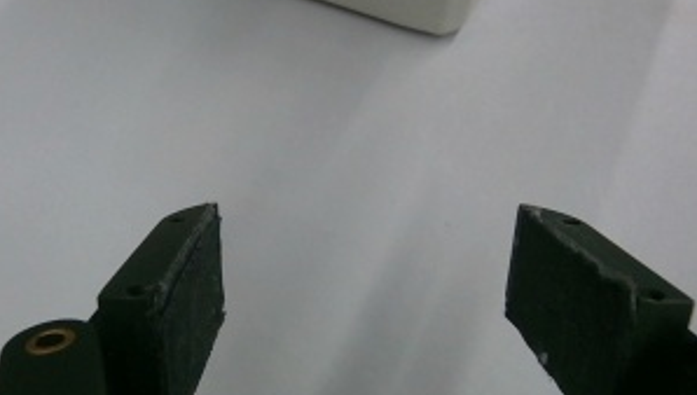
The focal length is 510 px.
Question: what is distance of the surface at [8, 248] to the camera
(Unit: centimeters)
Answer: 20.4 centimeters.

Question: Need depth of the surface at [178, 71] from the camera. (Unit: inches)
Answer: 9.5 inches.

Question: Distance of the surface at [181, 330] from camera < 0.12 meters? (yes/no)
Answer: Yes.

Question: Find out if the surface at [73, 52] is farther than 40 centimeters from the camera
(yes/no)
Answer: No.

